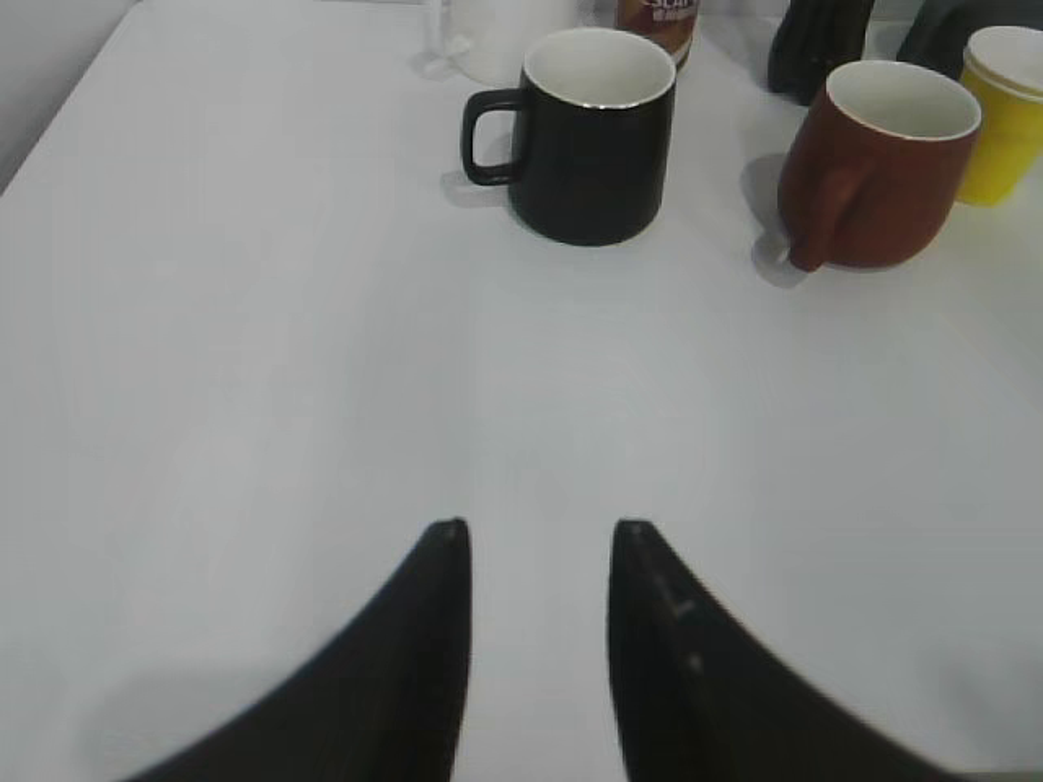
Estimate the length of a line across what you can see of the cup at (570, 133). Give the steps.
Real size ≈ 10.8 cm
Endpoints: (463, 120), (666, 146)
Apparent size = √((666 - 463)² + (146 - 120)²) = 205 px
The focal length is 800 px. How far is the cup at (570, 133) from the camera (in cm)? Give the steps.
Depth = focal length · real size / apparent size = 800 · 10.8 / 205 = 42.1 cm
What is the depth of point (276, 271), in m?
0.42
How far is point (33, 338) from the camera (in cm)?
38.5
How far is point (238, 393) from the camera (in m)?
0.37
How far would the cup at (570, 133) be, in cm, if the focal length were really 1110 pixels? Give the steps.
Depth = focal length · real size / apparent size = 1110 · 10.8 / 205 = 58.5 cm
